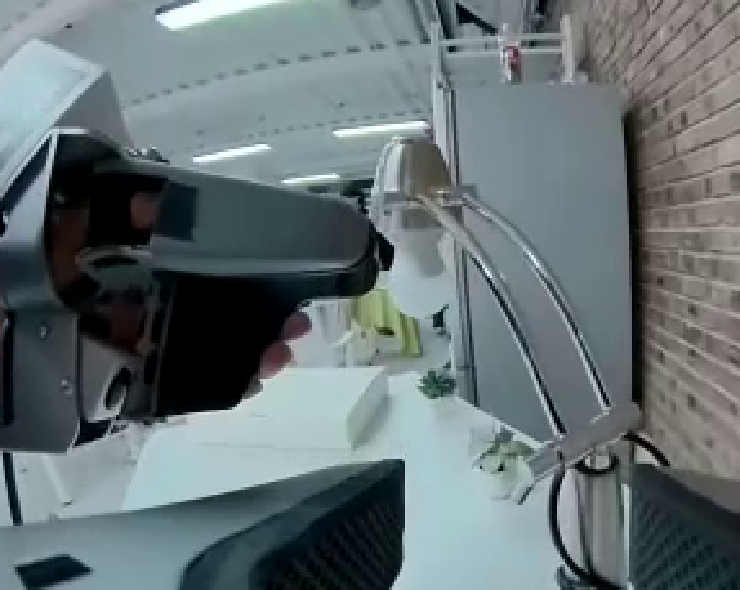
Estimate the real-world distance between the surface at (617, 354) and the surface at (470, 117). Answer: The surface at (617, 354) and the surface at (470, 117) sit about 832 millimetres from each other.
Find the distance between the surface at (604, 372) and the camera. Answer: The photo places the surface at (604, 372) at a depth of 1010 millimetres.
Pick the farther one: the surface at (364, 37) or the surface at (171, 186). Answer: Of the surface at (364, 37) and the surface at (171, 186), the one sitting further away is the surface at (364, 37).
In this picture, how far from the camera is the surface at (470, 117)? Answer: From the look of it, the surface at (470, 117) is 1004 millimetres from the camera.
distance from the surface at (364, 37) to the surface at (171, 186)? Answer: The estimated distance from the surface at (171, 186) to the surface at (364, 37) is 3763 millimetres.
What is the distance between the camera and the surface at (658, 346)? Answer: Looking through the camera, the surface at (658, 346) is about 909 millimetres away.
